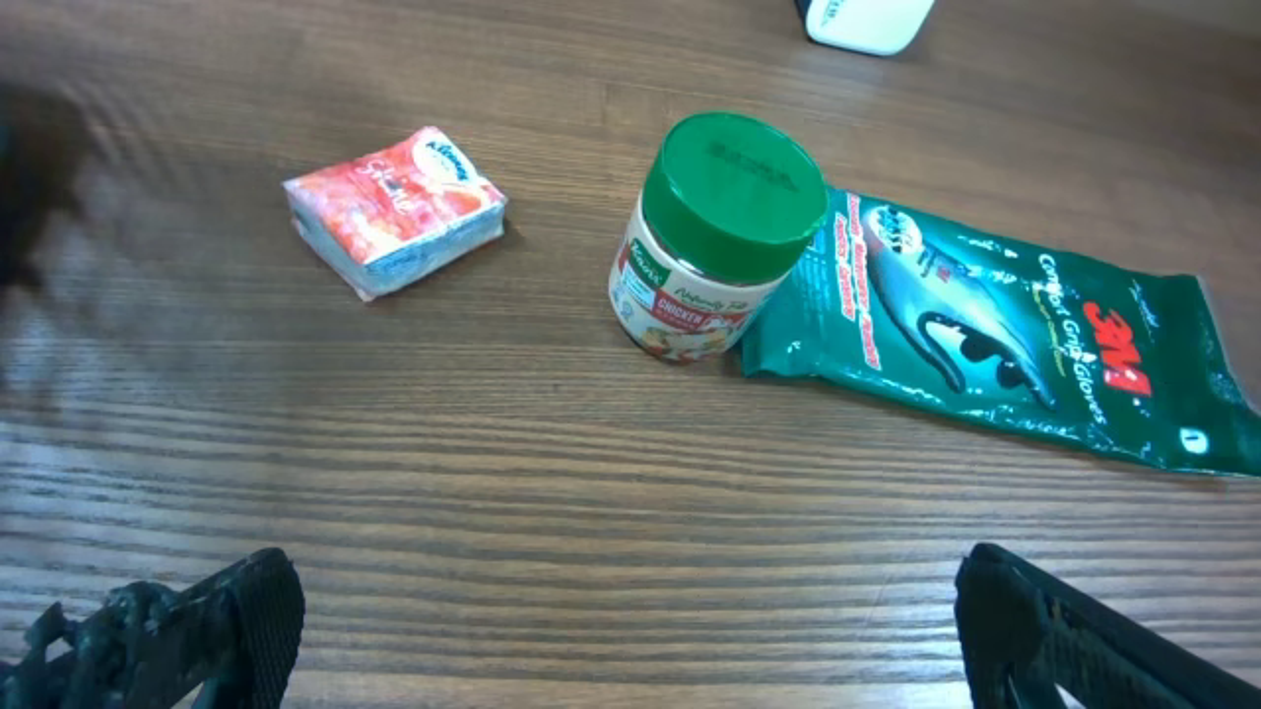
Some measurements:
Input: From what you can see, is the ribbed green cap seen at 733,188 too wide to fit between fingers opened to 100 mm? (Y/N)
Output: N
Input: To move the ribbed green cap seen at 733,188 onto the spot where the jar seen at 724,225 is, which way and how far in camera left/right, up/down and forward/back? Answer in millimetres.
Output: left 5 mm, down 15 mm, back 10 mm
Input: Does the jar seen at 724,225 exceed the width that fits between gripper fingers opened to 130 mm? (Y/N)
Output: N
